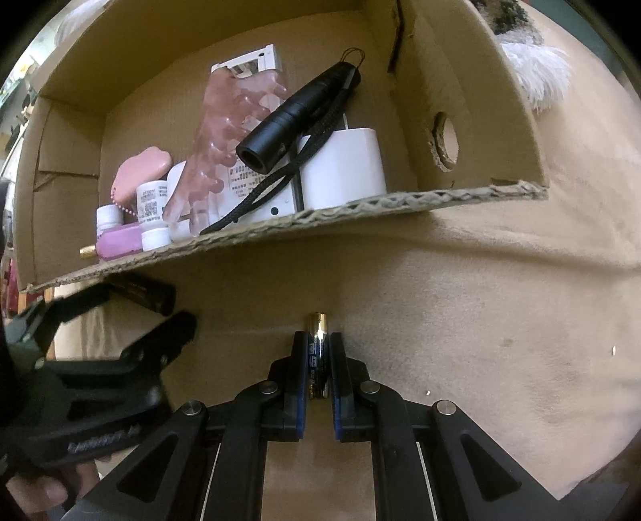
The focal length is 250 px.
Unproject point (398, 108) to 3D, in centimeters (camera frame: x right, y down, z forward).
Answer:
(4.5, -9.7, 11.2)

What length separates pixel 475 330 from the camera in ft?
0.33

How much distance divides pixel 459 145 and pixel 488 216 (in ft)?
0.20

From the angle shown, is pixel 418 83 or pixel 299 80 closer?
pixel 418 83

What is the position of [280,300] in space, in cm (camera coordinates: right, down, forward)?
(-1.9, 1.1, 12.1)

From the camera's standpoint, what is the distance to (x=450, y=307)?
104 millimetres

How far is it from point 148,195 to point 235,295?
0.09 m

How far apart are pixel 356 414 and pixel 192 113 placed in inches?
7.91

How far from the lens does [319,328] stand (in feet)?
0.37

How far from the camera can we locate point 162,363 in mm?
87

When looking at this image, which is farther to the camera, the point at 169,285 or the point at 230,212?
the point at 169,285

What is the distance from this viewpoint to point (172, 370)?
0.423ft

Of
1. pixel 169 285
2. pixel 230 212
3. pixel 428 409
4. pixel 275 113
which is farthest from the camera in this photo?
pixel 169 285

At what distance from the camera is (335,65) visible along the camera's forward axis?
0.10 m

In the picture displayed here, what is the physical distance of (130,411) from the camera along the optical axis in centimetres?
6.1

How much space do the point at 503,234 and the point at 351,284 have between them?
0.282 feet

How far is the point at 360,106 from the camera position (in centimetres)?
11.6

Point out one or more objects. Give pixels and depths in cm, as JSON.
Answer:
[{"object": "tan cushion", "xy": [500, 321], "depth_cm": 9.7}, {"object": "cardboard box", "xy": [400, 198], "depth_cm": 3.8}]
